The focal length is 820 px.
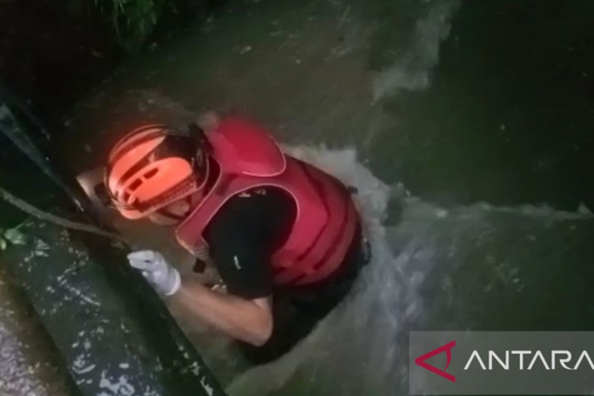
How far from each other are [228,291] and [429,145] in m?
1.75

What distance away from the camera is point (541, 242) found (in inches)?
149

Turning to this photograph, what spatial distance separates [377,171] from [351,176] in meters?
0.14

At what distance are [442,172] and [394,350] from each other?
3.04 ft

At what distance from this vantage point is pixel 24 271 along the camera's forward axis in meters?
2.56

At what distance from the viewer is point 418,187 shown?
396cm

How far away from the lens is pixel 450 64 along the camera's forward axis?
4246mm

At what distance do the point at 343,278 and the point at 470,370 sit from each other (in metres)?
0.76

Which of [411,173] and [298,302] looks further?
[411,173]

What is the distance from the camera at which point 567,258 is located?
3.71 meters

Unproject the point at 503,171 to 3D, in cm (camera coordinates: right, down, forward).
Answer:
(99, -13, 394)

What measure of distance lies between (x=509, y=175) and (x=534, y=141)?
0.22m

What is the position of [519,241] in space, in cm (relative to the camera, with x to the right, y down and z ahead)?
(103, 20, 381)

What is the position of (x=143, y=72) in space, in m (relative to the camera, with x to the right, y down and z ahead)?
(-0.77, -0.63, 4.15)

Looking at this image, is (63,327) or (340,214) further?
(340,214)

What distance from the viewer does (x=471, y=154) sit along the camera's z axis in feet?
13.0

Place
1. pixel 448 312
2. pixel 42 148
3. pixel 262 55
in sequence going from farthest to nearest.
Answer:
pixel 262 55 → pixel 448 312 → pixel 42 148

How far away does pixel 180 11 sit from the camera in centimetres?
414

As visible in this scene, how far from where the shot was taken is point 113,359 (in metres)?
2.38

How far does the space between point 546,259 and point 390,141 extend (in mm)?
933

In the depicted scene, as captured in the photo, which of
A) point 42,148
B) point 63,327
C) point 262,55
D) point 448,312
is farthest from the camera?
point 262,55

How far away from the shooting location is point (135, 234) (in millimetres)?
3631
